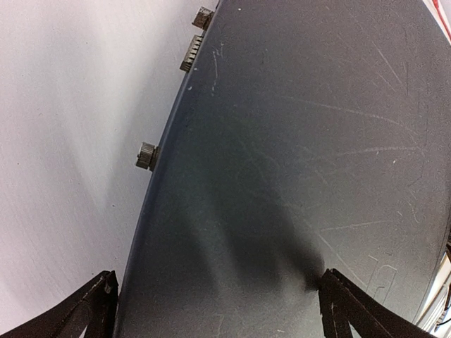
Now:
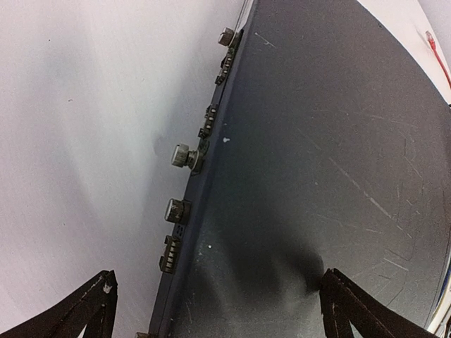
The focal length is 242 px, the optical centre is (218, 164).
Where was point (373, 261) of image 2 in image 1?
[391, 114]
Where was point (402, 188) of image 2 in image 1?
[407, 65]
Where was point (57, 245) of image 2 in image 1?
[73, 63]
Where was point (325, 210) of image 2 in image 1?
[338, 31]
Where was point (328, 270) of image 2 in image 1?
on the gripper
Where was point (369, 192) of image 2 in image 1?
[376, 44]
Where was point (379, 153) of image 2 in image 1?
[381, 22]
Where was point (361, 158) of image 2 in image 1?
[364, 15]
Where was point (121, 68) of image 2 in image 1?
out of view
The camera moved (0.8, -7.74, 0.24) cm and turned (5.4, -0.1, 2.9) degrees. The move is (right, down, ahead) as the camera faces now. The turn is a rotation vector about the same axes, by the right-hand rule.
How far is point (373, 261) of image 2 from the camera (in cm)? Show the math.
Match in image 1: (391, 114)
Lens distortion: too large to triangulate
Depth ≈ 10.9 cm
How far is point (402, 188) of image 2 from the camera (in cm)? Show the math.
Match in image 1: (407, 65)
Lens distortion: too large to triangulate
Depth ≈ 12.3 cm
